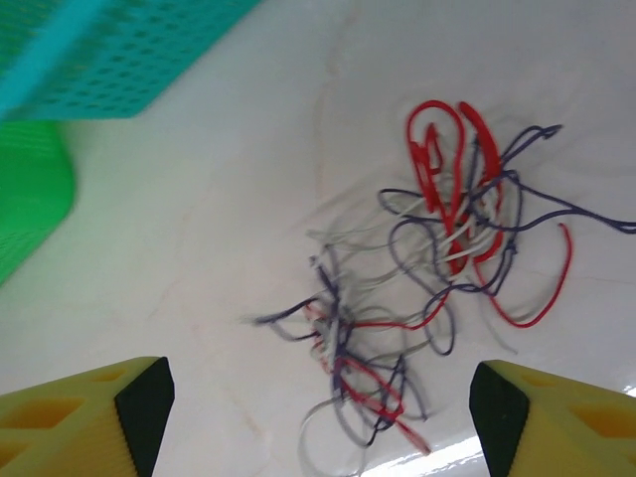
The green basket at x=36, y=173 lies ahead of the gripper tips, along the gripper axis, by 8in.
In the left-right direction, the green basket at x=36, y=173 is displaced from the claw by 8in to the left.
